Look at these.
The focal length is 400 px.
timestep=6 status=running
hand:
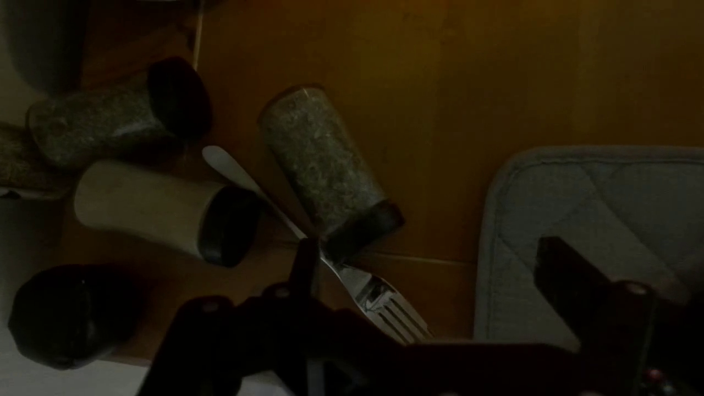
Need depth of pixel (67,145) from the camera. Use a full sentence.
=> The depth of pixel (67,145) is 22.3 cm.
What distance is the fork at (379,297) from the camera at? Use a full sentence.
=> Relative to the camera, the fork at (379,297) sits at a depth of 22.4 cm.
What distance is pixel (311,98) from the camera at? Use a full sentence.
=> The distance from the camera to pixel (311,98) is 20.5 cm.
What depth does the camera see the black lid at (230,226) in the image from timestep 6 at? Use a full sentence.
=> Seen from the camera, the black lid at (230,226) in the image from timestep 6 lies at a depth of 21.0 cm.
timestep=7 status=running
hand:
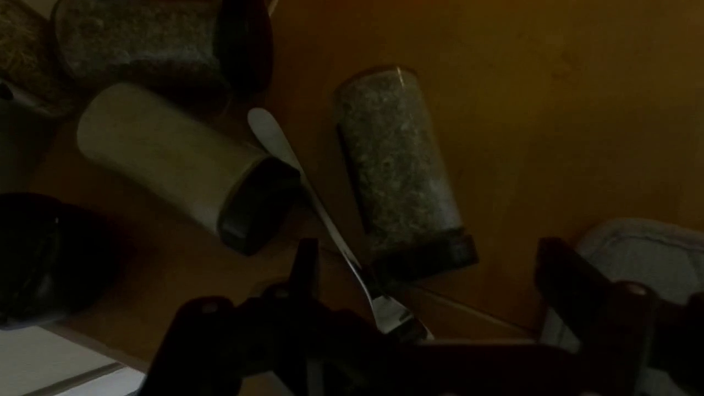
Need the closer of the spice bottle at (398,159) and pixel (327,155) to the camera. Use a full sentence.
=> For the spice bottle at (398,159) versus pixel (327,155), closer to the camera is the spice bottle at (398,159).
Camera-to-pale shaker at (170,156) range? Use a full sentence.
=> The depth of the pale shaker at (170,156) is 16.7 cm.
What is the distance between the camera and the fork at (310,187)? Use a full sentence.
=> From the viewpoint of this photo, the fork at (310,187) is 19.8 cm away.
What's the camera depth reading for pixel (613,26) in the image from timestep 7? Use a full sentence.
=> The camera's distance to pixel (613,26) in the image from timestep 7 comes out to 20.7 cm.
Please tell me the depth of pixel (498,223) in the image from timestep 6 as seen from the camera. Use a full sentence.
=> Pixel (498,223) in the image from timestep 6 sits 21.6 cm from the camera.
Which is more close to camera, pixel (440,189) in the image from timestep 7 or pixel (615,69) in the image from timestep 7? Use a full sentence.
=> Comparing pixel (440,189) in the image from timestep 7 and pixel (615,69) in the image from timestep 7, the smaller distance from the camera belongs to pixel (440,189) in the image from timestep 7.
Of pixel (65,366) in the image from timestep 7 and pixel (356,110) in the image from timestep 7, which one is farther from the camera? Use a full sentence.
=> From the camera's viewpoint, the farther of pixel (356,110) in the image from timestep 7 and pixel (65,366) in the image from timestep 7 is pixel (65,366) in the image from timestep 7.
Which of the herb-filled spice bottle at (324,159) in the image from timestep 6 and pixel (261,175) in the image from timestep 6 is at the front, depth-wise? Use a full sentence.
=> Between the herb-filled spice bottle at (324,159) in the image from timestep 6 and pixel (261,175) in the image from timestep 6, the one more in the foreground is the herb-filled spice bottle at (324,159) in the image from timestep 6.
